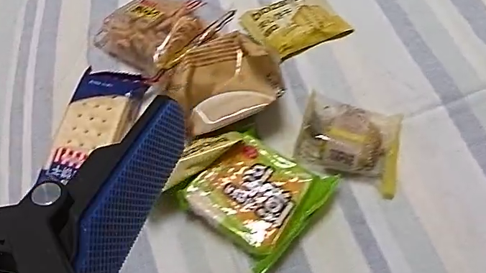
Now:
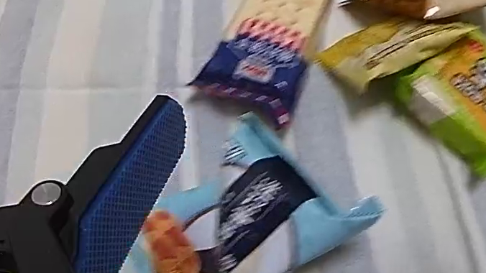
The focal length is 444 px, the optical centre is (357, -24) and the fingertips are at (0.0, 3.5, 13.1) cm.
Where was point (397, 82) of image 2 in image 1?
[177, 194]
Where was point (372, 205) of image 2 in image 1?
out of view
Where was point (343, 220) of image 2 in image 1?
out of view
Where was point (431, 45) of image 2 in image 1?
[196, 162]
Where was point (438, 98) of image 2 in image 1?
[207, 209]
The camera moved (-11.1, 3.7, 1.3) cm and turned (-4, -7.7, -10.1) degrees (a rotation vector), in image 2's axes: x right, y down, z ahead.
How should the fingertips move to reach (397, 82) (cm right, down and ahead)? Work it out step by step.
Same point in image 1: (177, 194)
Lens distortion: too large to triangulate
Estimated depth ≈ 22.6 cm
Right of the camera = (x - centre x) * depth / focal length = (397 - 357) * 22.6 / 444 = 2.0 cm
Down from the camera = (y - centre y) * depth / focal length = (82 - (-24)) * 22.6 / 444 = 5.4 cm
Offset = (right, down, depth) - fingertips = (2.0, 5.4, 22.6) - (0.0, 3.5, 13.1) = (2.0, 1.9, 9.5) cm
Is that point where the fingertips would close? no
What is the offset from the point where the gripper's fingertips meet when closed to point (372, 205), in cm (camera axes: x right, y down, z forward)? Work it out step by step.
Same point in image 1: out of view, so can't triangulate
Estimated depth ≈ 15.9 cm
Right of the camera ≈ 0.6 cm
Down from the camera ≈ 9.0 cm
Offset = (right, down, depth) - fingertips = (0.6, 9.0, 15.9) - (0.0, 3.5, 13.1) = (0.6, 5.5, 2.8) cm
Is that point where the fingertips would close? no
